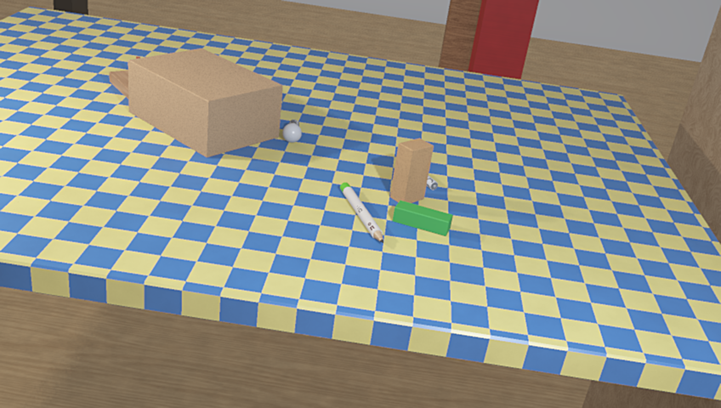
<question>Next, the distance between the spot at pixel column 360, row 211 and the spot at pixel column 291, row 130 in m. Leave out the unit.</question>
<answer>0.191</answer>
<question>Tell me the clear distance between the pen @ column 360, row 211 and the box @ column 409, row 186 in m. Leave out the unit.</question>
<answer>0.041</answer>
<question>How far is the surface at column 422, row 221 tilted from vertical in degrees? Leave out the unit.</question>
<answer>0</answer>
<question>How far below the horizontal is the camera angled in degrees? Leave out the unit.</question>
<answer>28</answer>
